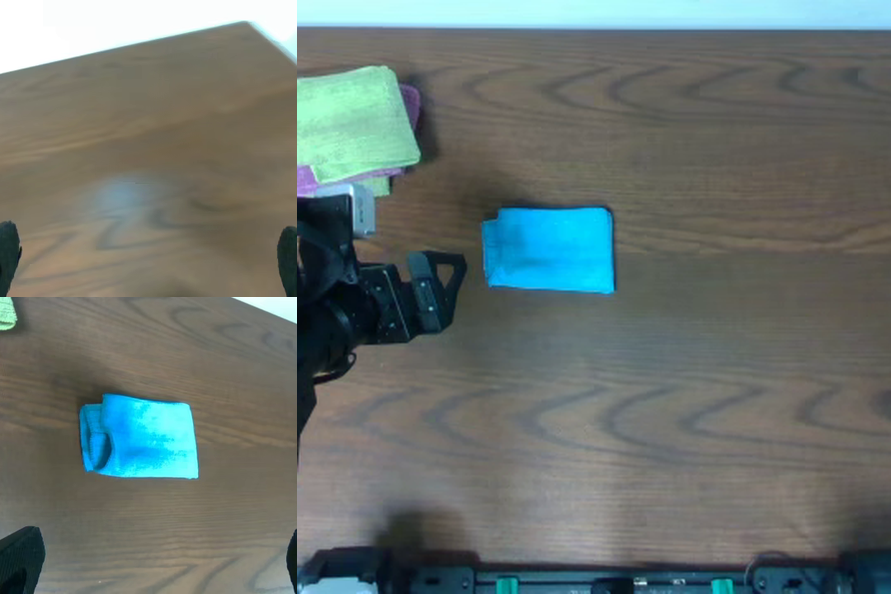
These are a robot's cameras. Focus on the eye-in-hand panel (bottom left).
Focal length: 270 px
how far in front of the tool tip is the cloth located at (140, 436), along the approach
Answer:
Roughly 24.5 centimeters.
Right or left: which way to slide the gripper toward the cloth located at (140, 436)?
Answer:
Left.
